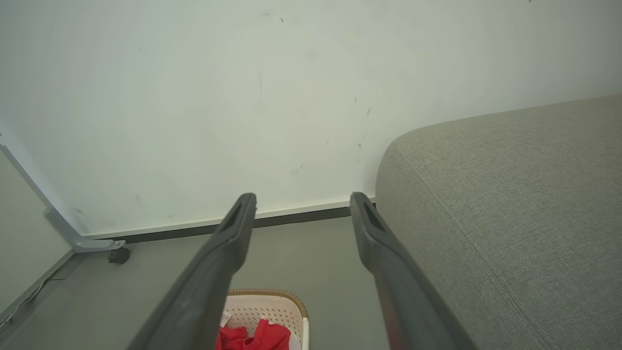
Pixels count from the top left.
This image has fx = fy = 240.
Looking at pixel (164, 147) and pixel (297, 58), the one further back is pixel (164, 147).
Looking at pixel (324, 227) and pixel (253, 319), the one further back is pixel (324, 227).
From the viewpoint of this photo, pixel (110, 180) is 74.4 cm away.
From the lens, pixel (72, 151) is about 69.3 cm away.
The estimated depth of pixel (285, 178) from the camera is 72.5 cm.
